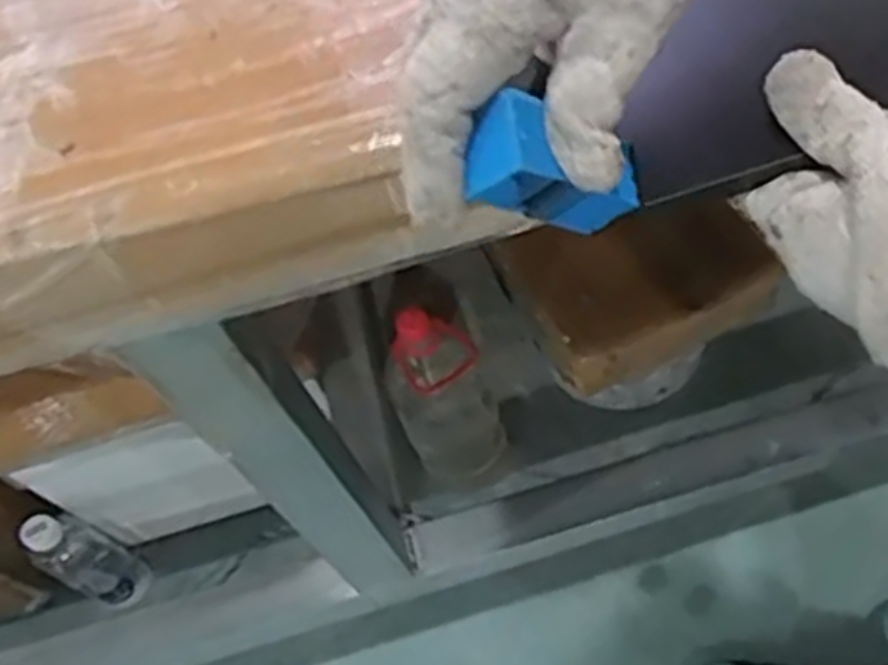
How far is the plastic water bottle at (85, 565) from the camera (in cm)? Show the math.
Edge pixels: (22, 524), (144, 594)
Physical size: about 15.0 cm
Apparent size = sqrt((144 - 22)^2 + (594 - 524)^2) = 141 px
Focal length: about 990 px
Depth = focal length * physical size / apparent size = 990 * 15.0 / 141 = 105.3 cm
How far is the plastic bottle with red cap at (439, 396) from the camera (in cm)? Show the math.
Edge pixels: (409, 307), (472, 482)
Physical size: about 18.8 cm
Apparent size = sqrt((472 - 409)^2 + (482 - 307)^2) = 186 px
Depth = focal length * physical size / apparent size = 990 * 18.8 / 186 = 100.1 cm
